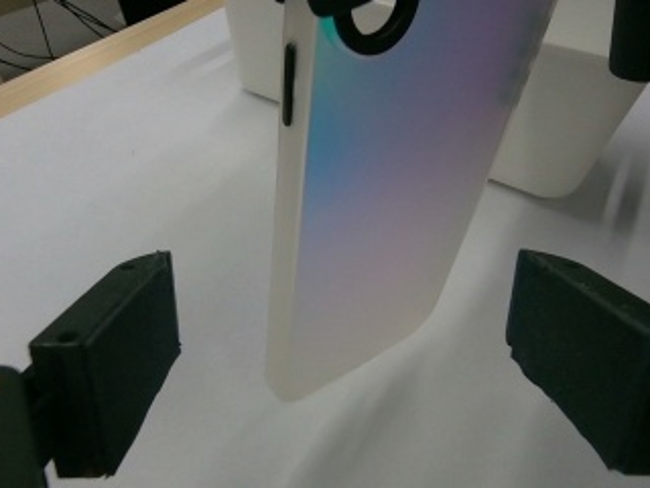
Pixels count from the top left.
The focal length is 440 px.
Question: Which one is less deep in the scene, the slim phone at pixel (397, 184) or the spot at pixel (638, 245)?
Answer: The slim phone at pixel (397, 184)

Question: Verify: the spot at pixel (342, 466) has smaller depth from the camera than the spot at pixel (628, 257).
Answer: Yes

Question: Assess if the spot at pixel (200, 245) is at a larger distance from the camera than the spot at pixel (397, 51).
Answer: Yes

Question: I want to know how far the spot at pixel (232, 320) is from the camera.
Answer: About 21.9 centimeters

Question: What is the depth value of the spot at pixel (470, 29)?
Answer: About 10.1 centimeters

